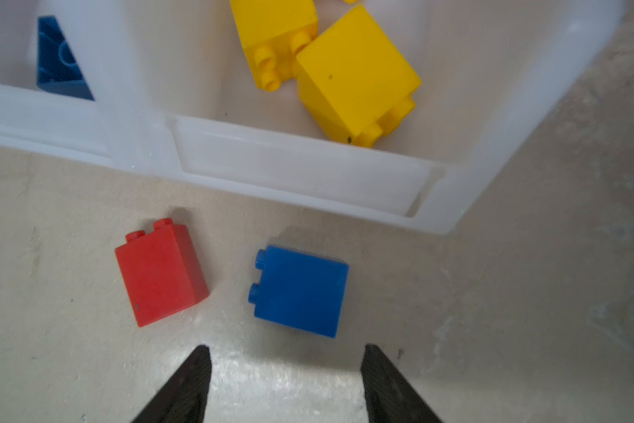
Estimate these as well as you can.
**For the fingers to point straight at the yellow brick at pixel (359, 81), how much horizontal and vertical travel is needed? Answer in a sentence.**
For a straight-on approach to the yellow brick at pixel (359, 81), shift the end effector 0.03 m to the right and 0.09 m up.

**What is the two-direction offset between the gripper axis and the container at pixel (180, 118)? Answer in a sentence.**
The sideways and vertical offset from the gripper's axis to the container at pixel (180, 118) is 0.04 m to the left and 0.08 m up.

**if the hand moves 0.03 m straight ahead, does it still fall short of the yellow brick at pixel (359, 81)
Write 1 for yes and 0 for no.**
1

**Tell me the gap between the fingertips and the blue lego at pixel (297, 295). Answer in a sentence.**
Measured at the fingertips, my distance to the blue lego at pixel (297, 295) is 0.03 m.

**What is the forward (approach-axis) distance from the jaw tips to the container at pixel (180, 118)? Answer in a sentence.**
To be level with the container at pixel (180, 118), the gripper must still advance 0.03 m.

